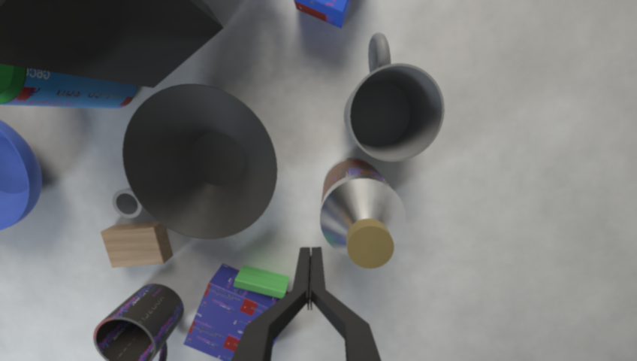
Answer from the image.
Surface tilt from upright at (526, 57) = 90 degrees
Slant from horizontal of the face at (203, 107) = 44 degrees
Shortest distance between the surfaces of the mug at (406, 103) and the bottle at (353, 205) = 14 millimetres
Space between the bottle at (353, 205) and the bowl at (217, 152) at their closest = 49 millimetres
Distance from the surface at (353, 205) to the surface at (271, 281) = 198 millimetres
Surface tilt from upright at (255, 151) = 47 degrees
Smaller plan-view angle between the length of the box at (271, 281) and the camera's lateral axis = 14 degrees
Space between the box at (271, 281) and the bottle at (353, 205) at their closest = 114 millimetres
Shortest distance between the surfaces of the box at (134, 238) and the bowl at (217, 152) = 42 millimetres
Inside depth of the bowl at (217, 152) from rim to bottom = 46 millimetres
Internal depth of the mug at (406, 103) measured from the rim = 87 millimetres
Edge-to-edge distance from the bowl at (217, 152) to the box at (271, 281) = 63 millimetres
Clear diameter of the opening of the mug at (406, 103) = 73 millimetres
